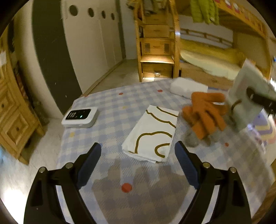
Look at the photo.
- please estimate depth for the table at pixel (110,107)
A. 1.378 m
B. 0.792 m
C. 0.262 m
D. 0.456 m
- C
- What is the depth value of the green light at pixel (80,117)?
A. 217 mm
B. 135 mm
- A
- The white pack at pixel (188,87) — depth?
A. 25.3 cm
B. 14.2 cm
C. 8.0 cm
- A
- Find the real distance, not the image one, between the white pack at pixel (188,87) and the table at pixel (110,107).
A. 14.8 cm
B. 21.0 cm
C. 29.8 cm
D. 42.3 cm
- B
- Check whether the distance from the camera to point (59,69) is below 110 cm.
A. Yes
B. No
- A
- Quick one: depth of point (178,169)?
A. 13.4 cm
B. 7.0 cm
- A
